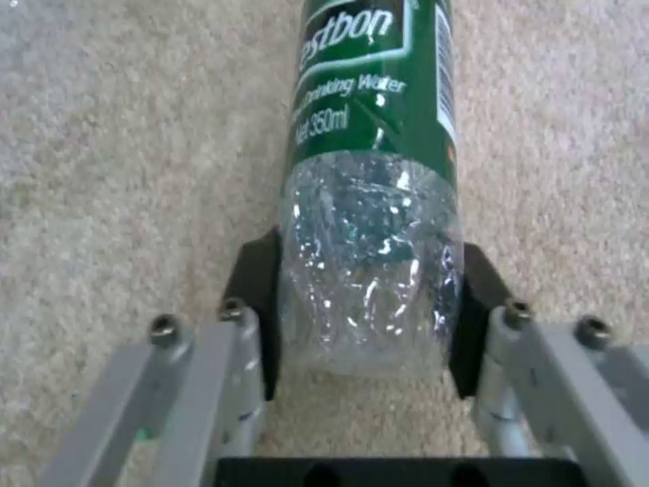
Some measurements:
Q: What's the length of the vector from the point at x=424, y=399 to the point at x=156, y=220?
A: 2.8 inches
B: 11.8 inches
C: 4.5 inches
D: 7.3 inches
A: C
Q: What's the length of the vector from the point at x=193, y=130 to the point at x=631, y=74?
A: 8.8 inches
B: 4.6 inches
C: 16.5 inches
D: 31.2 inches
A: A
Q: What's the length of the vector from the point at x=598, y=126 to the point at x=173, y=194?
A: 7.9 inches
B: 4.7 inches
A: A
Q: Along the viewing direction, how far away is the point at x=631, y=74?
A: 6.8 inches
B: 19.6 inches
C: 11.6 inches
A: A
Q: How far away does the point at x=193, y=130 sit from the point where this was shot?
A: 5.2 inches
B: 9.9 inches
C: 19.1 inches
D: 36.7 inches
A: A
Q: I want to know how far the point at x=138, y=288 is from the camera.
A: 4.7 inches
B: 18.8 inches
C: 11.8 inches
D: 7.4 inches
A: A
Q: what is distance of the point at x=598, y=126 to the camera
A: 6.4 inches
B: 11.0 inches
C: 18.6 inches
D: 3.8 inches
A: A
